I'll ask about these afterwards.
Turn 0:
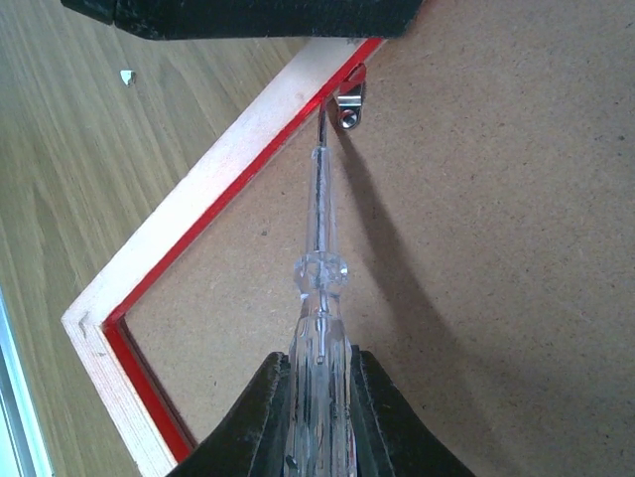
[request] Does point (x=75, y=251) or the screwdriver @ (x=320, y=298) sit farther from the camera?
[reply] point (x=75, y=251)
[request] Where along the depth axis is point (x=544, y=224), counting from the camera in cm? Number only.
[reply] 11.0
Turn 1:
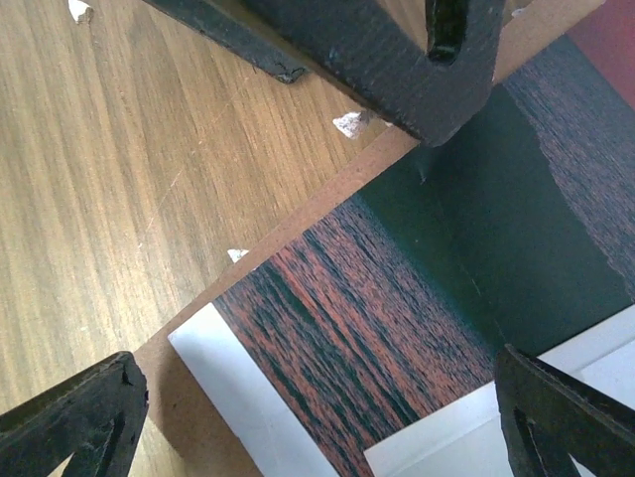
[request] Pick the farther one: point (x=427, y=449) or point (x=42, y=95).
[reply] point (x=42, y=95)
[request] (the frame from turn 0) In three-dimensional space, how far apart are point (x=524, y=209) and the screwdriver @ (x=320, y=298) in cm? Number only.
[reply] 6.8
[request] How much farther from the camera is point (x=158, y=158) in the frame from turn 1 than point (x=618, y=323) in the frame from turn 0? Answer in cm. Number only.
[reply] 2.0
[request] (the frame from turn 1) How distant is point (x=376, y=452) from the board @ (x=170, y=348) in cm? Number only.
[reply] 6.3
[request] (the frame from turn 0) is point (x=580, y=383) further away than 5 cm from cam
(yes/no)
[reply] yes
